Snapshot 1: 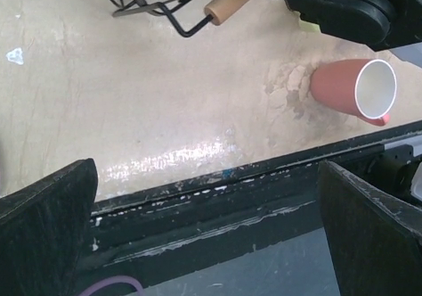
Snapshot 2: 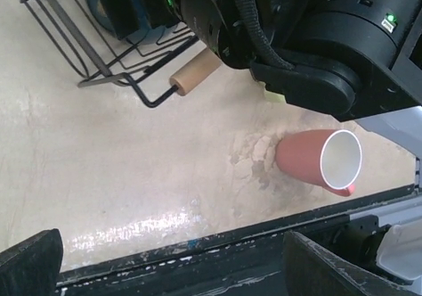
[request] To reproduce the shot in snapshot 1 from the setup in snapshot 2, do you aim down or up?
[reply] down
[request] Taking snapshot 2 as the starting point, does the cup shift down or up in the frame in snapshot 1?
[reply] up
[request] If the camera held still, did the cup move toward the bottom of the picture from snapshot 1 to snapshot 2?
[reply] yes
